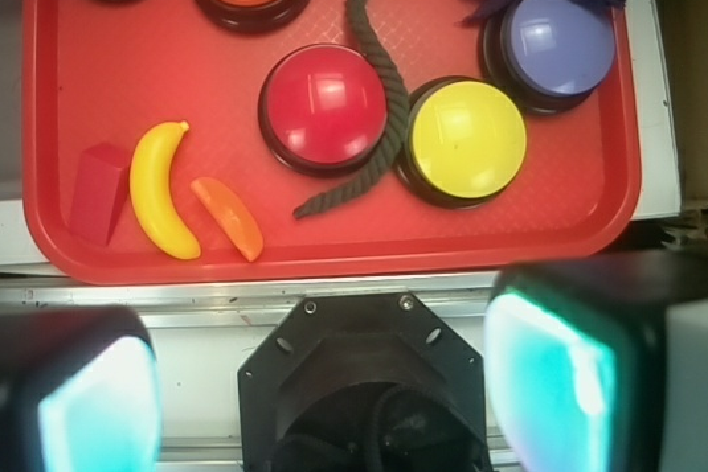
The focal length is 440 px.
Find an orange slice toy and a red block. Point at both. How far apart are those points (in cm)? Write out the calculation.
Orange slice toy: at (226, 217), depth ≈ 27.0 cm
Red block: at (99, 192), depth ≈ 27.3 cm
Difference in the image plane ≈ 8.4 cm
Depth difference = 27.3 - 27.0 = 0.3 cm
Distance = sqrt(difference in the image plane^2 + depth difference^2) = sqrt(8.4^2 + 0.3^2) = 8.4 cm
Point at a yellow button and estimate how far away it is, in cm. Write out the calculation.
Pixel: (466, 138)
Edge pixels: (409, 139), (526, 139)
Apparent span = 526 - 409 = 117 px
True span ≈ 7.4 cm
Distance = focal length * true span / apparent span = 440 * 7.4 / 117 = 27.8 cm
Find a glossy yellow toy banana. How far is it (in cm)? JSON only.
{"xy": [162, 187], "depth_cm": 26.9}
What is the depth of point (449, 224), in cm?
29.4
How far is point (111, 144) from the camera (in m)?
0.287
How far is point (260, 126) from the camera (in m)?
0.283
